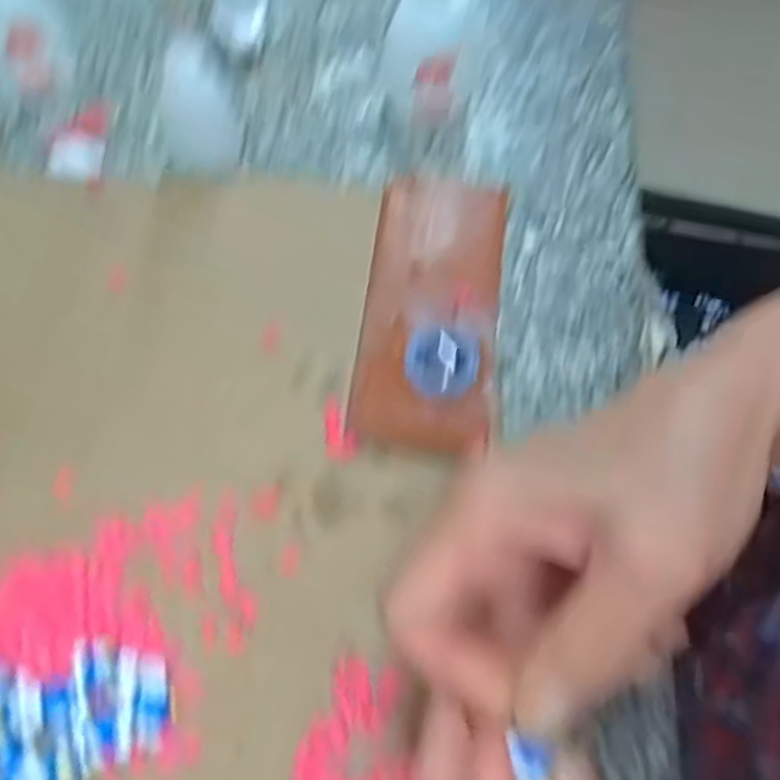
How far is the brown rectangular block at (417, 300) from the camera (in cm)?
35.3
